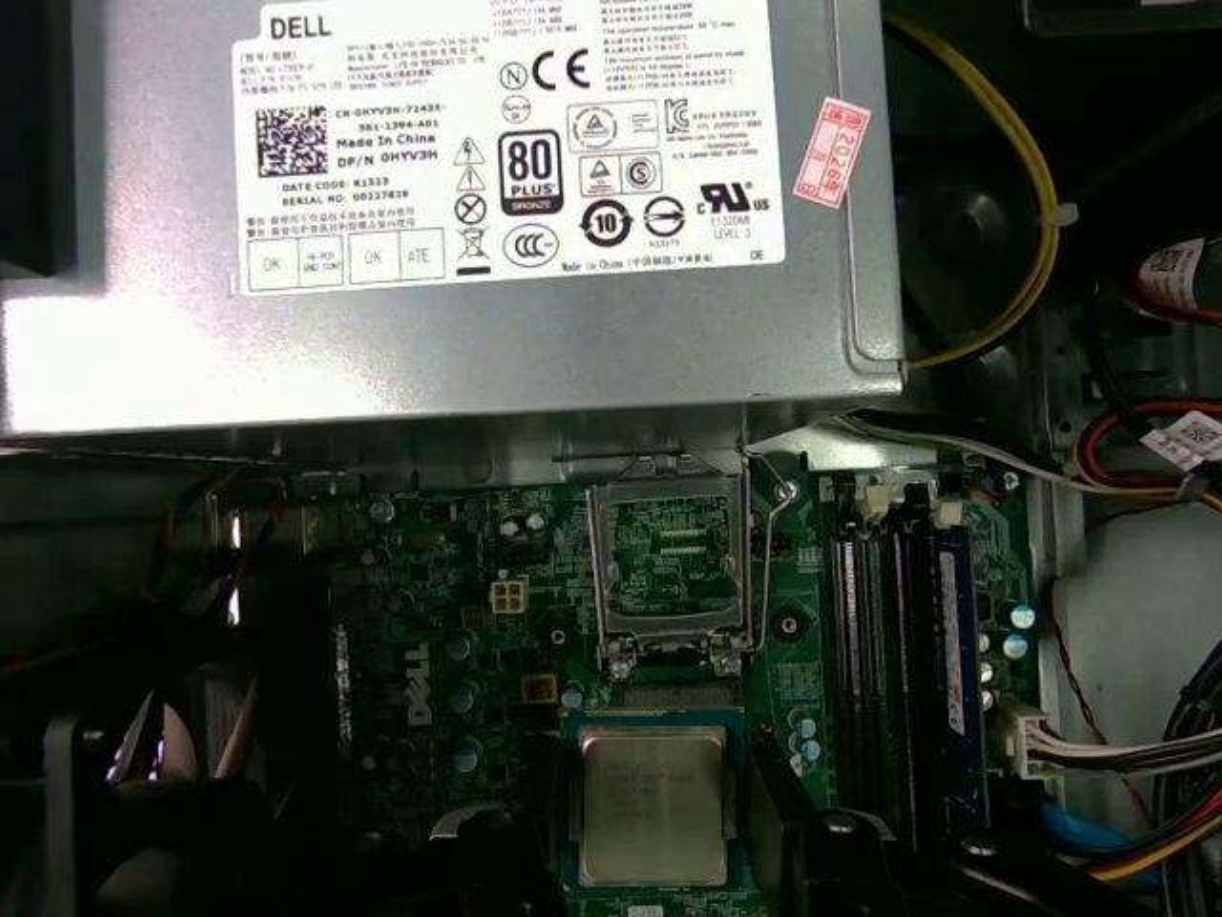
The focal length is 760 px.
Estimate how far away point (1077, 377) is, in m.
0.25
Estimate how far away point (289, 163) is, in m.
0.11
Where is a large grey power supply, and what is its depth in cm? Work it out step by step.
Location: (358, 209)
Edge pixels: (77, 217), (889, 187)
Span in the image = sqrt((889 - 77)^2 + (217 - 187)^2) = 813 px
Real span ≈ 11.6 cm
Depth = focal length * real span / span in the image = 760 * 11.6 / 813 = 10.8 cm
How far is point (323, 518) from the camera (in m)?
0.24
